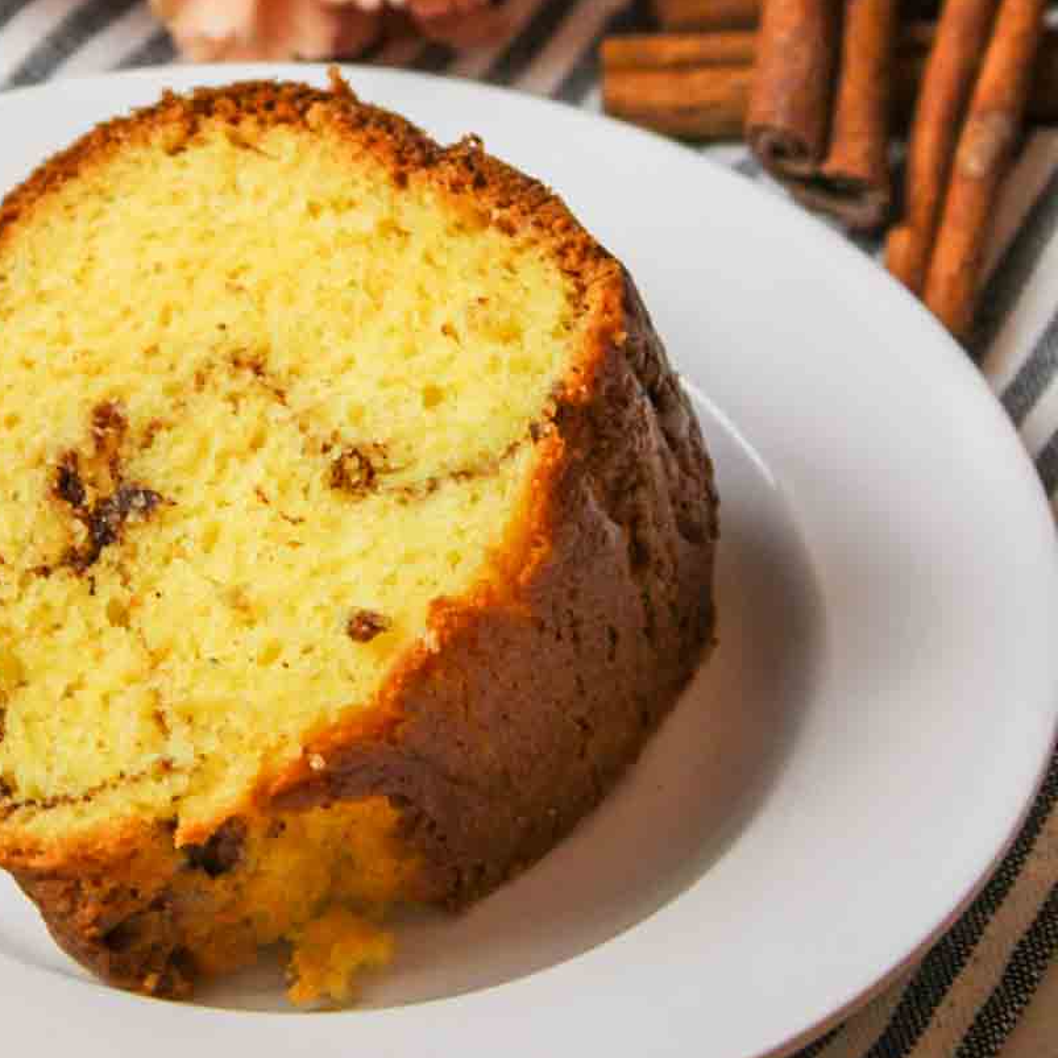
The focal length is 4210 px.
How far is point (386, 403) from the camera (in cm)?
42.2
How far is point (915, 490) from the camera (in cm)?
43.7
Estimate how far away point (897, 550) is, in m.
0.431
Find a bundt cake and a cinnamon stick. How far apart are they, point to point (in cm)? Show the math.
Bundt cake: at (295, 531), depth ≈ 41.5 cm
Cinnamon stick: at (959, 52), depth ≈ 52.9 cm
Difference across the image ≈ 9.5 cm
Depth difference = 52.9 - 41.5 = 11.4 cm
Total distance = √(difference across the image² + depth difference²) = √(9.5² + 11.4²) = 14.8 cm
